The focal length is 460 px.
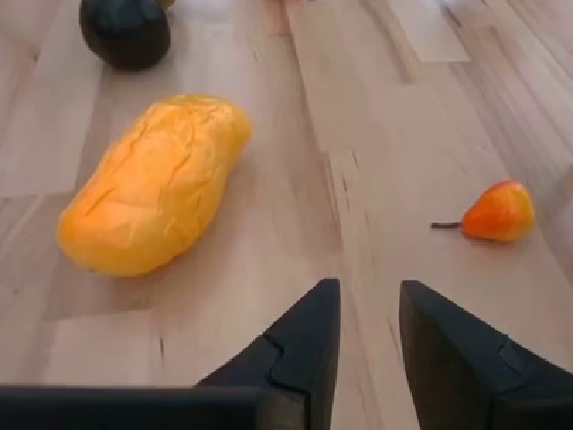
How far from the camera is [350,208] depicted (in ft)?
0.825

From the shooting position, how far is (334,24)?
0.378 metres

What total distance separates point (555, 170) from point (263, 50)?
0.738 ft

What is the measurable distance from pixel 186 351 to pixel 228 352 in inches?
0.72

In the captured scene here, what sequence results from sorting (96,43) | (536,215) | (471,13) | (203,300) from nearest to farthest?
(203,300) → (536,215) → (96,43) → (471,13)

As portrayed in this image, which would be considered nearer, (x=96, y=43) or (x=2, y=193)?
(x=2, y=193)

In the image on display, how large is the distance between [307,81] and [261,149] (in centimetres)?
7.7

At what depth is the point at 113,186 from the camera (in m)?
0.195

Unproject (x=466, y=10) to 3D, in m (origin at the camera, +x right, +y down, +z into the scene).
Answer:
(0.161, -0.183, 0.396)

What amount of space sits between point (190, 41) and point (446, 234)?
0.808ft

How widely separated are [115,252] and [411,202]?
0.503 feet

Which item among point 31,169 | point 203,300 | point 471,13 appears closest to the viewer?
point 203,300

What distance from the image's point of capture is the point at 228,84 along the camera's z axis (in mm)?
327

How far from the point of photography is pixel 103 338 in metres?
0.208

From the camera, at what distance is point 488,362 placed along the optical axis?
0.207ft

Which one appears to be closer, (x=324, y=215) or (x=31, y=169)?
(x=324, y=215)

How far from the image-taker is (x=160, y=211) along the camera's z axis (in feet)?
0.642

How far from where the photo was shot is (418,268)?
0.741ft

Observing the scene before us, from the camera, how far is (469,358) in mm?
64

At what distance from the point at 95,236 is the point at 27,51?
0.238m

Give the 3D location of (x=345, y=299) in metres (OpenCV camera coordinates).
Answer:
(0.028, 0.040, 0.216)

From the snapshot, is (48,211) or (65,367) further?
(48,211)

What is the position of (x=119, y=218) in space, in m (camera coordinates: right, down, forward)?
(-0.066, 0.001, 0.190)
